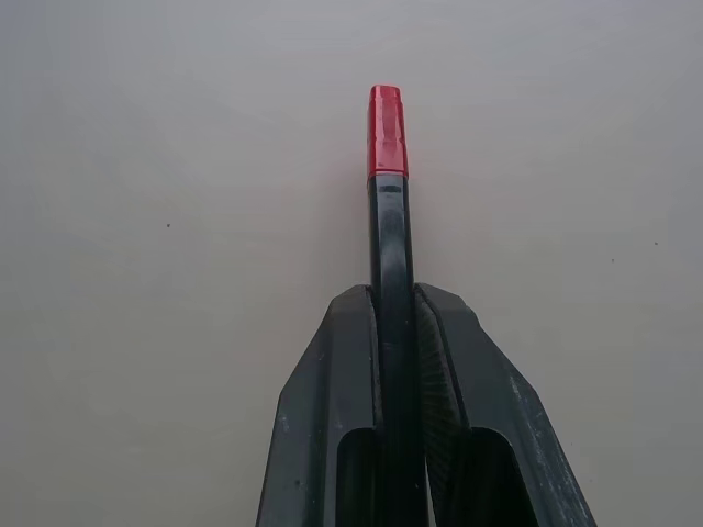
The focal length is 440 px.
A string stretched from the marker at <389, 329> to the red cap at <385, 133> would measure 2 inches.
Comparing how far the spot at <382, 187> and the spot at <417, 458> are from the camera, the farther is the spot at <382, 187>.
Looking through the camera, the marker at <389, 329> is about 3 inches away.
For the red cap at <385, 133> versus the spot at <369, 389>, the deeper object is the red cap at <385, 133>.
